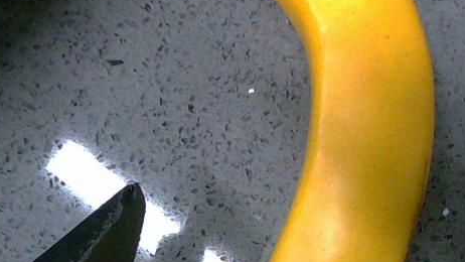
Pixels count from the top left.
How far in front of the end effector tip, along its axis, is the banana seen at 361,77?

25 mm

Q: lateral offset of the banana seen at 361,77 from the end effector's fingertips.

right 20 mm

